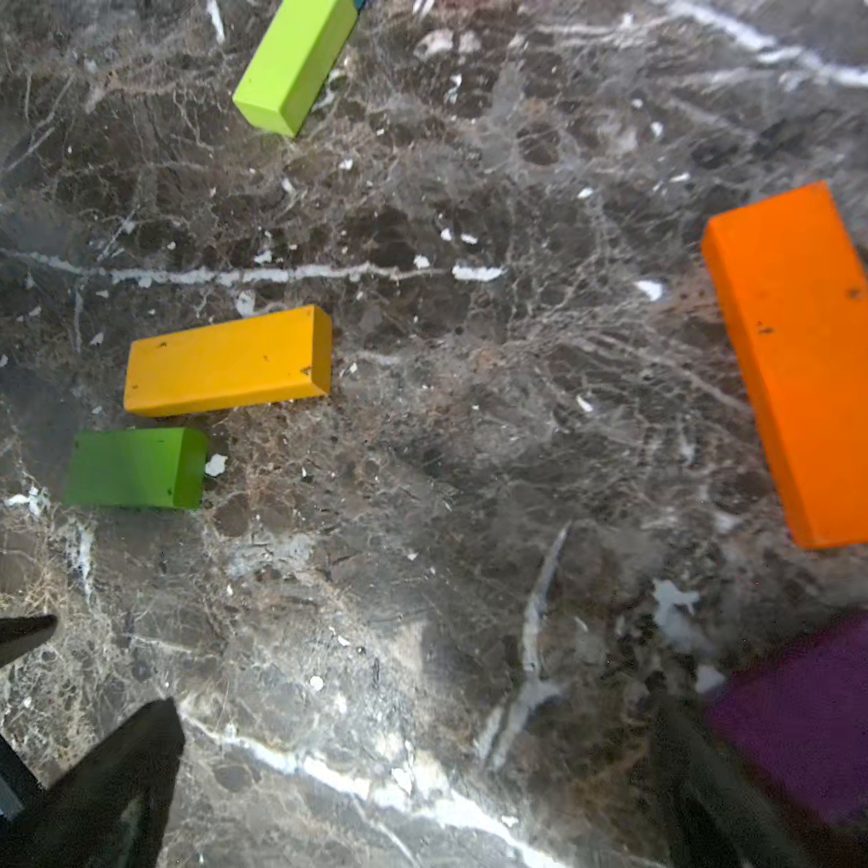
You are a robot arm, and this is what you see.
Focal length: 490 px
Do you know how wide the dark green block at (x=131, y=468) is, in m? roughly 0.029 m
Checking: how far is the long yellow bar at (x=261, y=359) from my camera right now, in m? roughly 0.184 m
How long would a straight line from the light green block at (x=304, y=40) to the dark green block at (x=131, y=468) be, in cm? roughly 18.4 cm
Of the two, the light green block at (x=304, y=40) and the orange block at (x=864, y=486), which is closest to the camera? the orange block
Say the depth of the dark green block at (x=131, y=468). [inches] roughly 7.7 in
